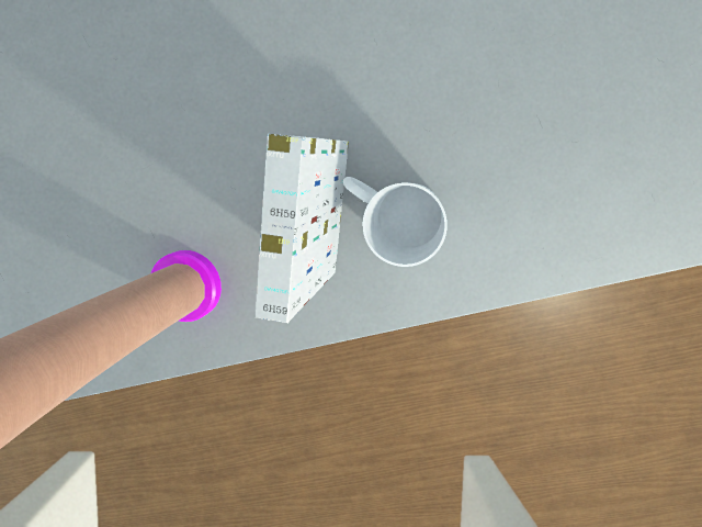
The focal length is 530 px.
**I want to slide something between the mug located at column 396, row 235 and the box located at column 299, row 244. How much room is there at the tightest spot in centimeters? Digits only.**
0.7

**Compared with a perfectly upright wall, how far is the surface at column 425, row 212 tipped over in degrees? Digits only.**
90

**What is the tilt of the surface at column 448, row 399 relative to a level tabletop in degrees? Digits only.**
0

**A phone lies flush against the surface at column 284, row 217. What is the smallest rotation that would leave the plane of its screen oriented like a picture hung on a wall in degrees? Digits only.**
90

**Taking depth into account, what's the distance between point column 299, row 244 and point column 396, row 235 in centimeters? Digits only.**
18.5

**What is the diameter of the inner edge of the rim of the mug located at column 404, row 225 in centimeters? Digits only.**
8.1

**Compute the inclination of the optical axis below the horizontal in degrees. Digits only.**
74

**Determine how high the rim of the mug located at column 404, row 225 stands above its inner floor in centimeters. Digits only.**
7.2

